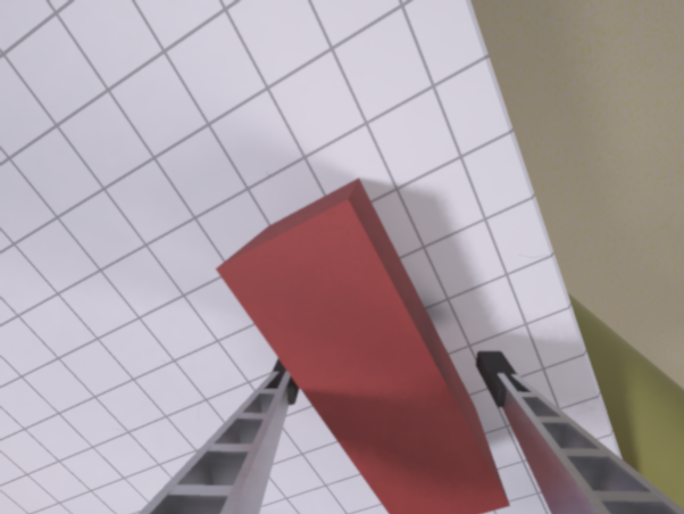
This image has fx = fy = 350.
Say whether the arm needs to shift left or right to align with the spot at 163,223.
left
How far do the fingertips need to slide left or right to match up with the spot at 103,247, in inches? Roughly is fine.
left: 5 inches
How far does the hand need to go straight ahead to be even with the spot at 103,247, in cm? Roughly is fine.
2 centimetres
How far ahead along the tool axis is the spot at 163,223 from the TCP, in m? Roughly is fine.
0.02 metres
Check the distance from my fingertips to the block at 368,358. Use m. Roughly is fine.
0.03 metres
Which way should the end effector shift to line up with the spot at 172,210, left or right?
left
